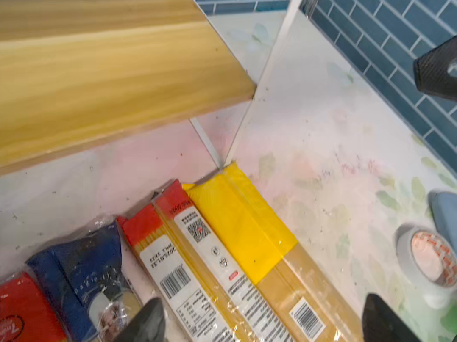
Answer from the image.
What 3D move, in the hand's own frame, puts the fingertips on the yellow pasta package at (x=319, y=317)?
A) right 6.7 cm, down 24.3 cm, forward 14.9 cm
B) right 6.7 cm, up 24.3 cm, forward 14.9 cm
C) left 6.7 cm, up 24.3 cm, forward 14.9 cm
D) left 6.7 cm, down 24.3 cm, forward 14.9 cm
Answer: A) right 6.7 cm, down 24.3 cm, forward 14.9 cm
